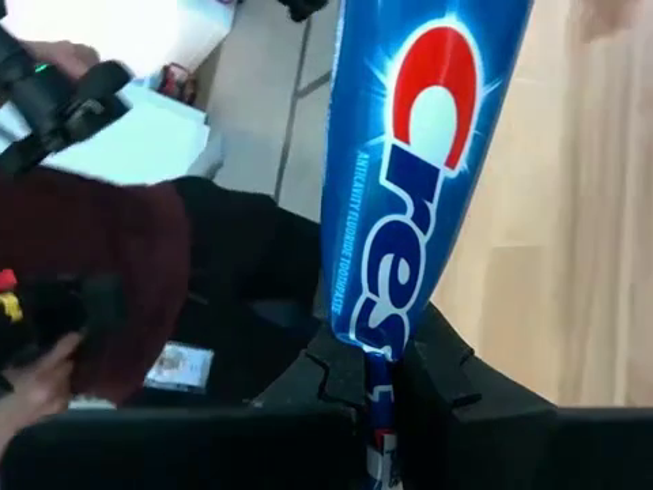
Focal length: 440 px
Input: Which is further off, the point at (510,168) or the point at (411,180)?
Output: the point at (510,168)
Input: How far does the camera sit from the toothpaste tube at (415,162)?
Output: 75 millimeters
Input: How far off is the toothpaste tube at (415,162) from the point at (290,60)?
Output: 2897 millimeters
